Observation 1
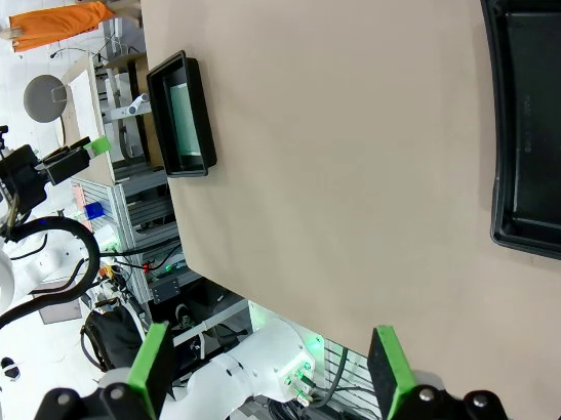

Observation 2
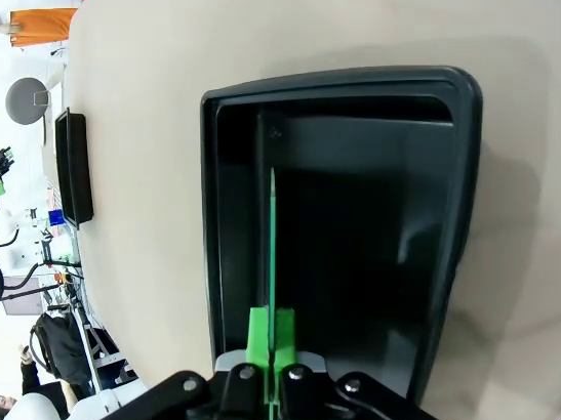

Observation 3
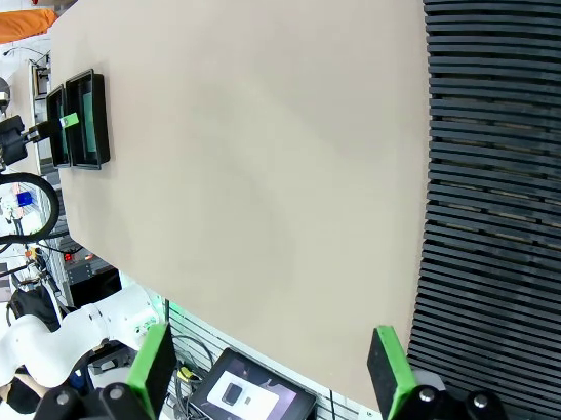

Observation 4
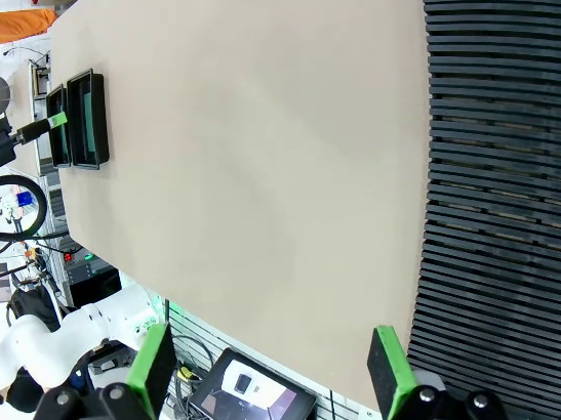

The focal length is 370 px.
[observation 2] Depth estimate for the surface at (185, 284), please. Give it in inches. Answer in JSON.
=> {"estimate_in": 11.8}
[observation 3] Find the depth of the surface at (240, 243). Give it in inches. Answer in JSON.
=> {"estimate_in": 17.6}
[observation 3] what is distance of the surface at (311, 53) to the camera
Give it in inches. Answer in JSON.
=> {"estimate_in": 12.7}
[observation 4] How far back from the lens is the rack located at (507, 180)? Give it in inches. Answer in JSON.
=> {"estimate_in": 8.7}
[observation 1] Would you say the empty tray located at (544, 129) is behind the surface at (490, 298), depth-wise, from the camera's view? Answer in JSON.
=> {"estimate": false}
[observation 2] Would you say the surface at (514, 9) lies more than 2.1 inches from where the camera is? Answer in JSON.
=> {"estimate": true}
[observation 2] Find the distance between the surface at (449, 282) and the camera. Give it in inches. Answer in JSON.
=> {"estimate_in": 3.8}
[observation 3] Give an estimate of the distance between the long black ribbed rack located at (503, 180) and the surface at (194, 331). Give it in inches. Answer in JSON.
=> {"estimate_in": 31.3}
